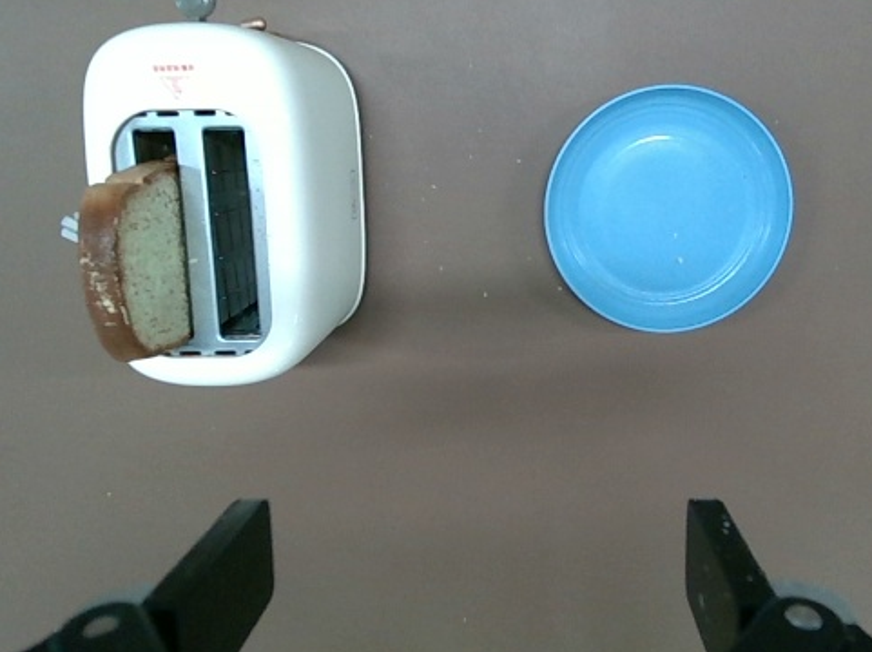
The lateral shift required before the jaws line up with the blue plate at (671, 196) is thirteen centimetres to the right.
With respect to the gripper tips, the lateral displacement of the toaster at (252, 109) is fifteen centimetres to the left.
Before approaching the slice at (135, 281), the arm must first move twenty centimetres to the left and three centimetres up.
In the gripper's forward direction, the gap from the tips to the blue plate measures forty-two centimetres.
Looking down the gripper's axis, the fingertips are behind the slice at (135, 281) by twenty-one centimetres.
